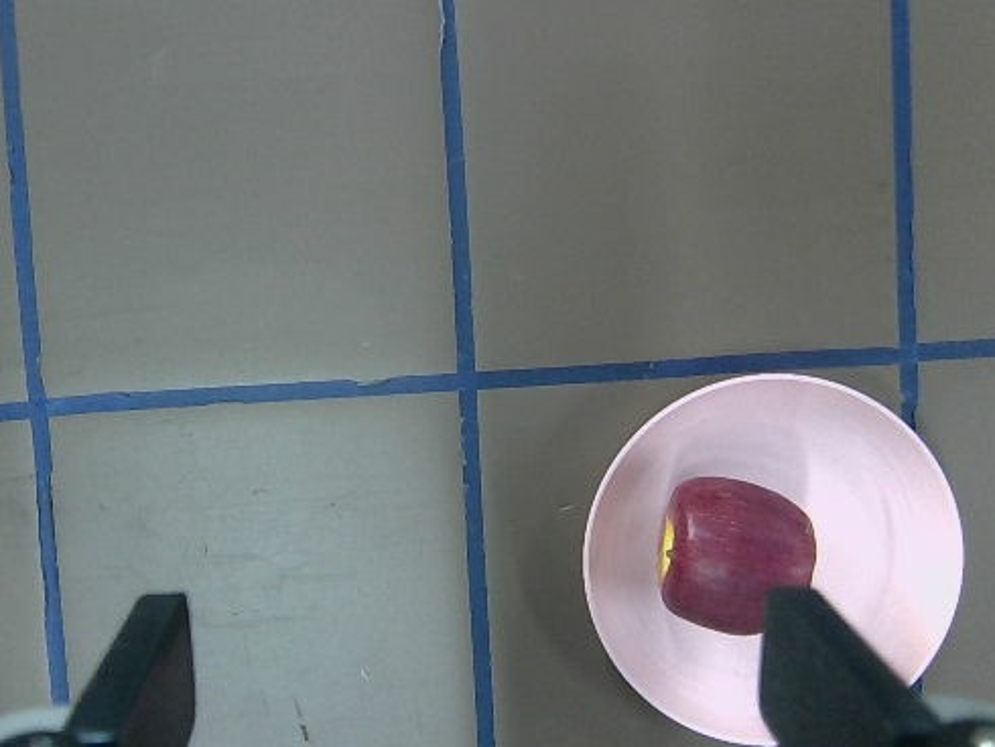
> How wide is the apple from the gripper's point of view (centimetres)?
Maybe 6.5 centimetres.
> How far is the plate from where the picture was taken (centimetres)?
Somewhere near 51.2 centimetres.
